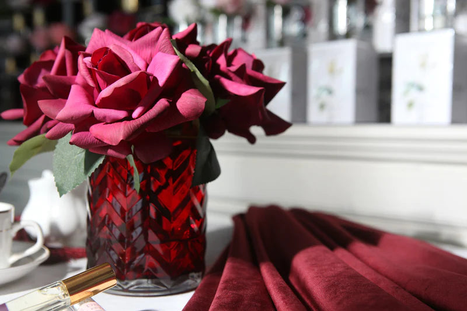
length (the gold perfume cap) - 0.037 m.
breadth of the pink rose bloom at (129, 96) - 0.101 m.
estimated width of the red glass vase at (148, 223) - 0.098 m.
